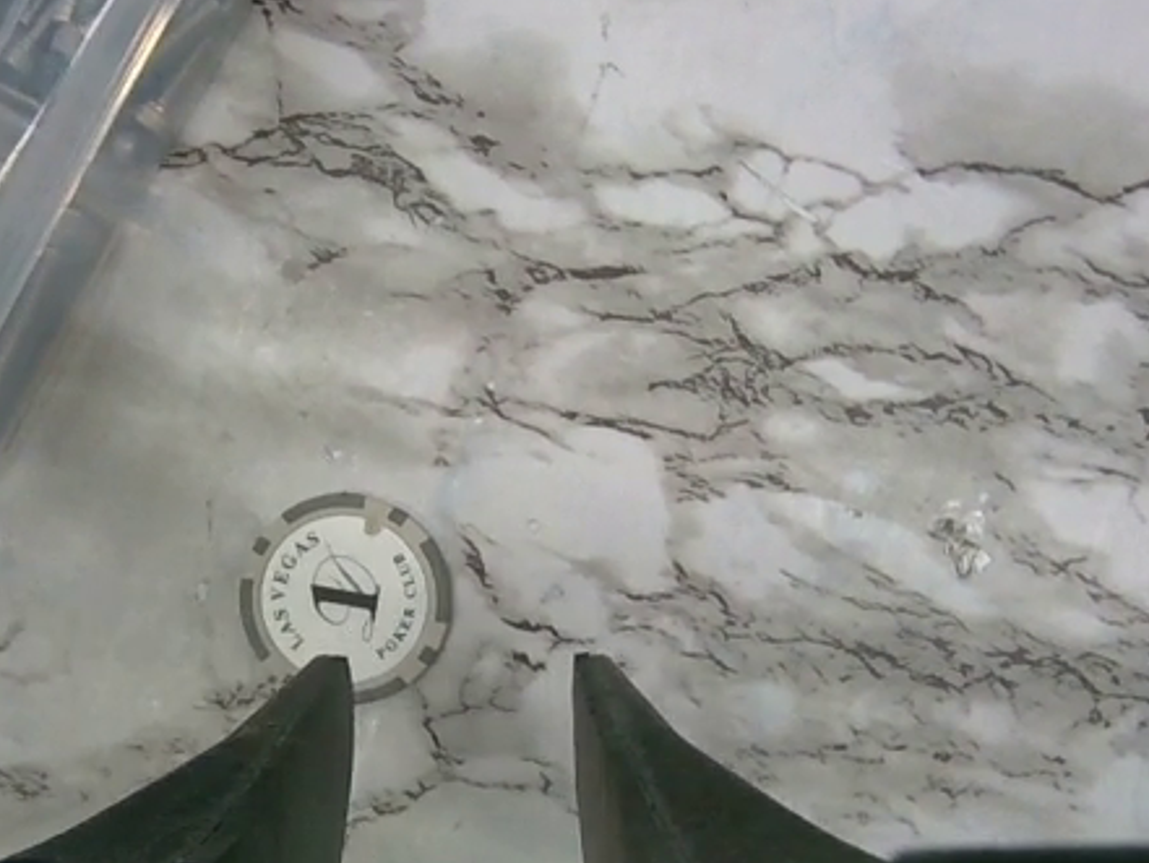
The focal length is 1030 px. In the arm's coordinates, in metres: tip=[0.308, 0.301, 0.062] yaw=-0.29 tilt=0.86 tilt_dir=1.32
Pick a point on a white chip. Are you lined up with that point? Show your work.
White chip: pixel (345, 600)
Where the gripper would land if lowered straight down: (484, 647)
Error right in the image ≈ -0.027 m
Error up in the image ≈ 0.010 m
Image right, in the arm's axes = (cos(yaw), sin(yaw)) = (cos(-0.29), sin(-0.29)) = (0.958, -0.286)
Image up, in the arm's axes = (-sin(yaw), cos(yaw)) = (0.286, 0.958)
Move = error right * image right + error up * image up = -0.027 * (0.958, -0.286) + 0.010 * (0.286, 0.958) = (-0.023, 0.017) m
New position = tip + move = (0.308, 0.301) + (-0.023, 0.017) = (0.285, 0.318) m
Length of the move = sqrt((-0.023)^2 + 0.017^2) = 0.029 m
Lined up (within 0.02 m)? 0.029 >= 0.02, so no
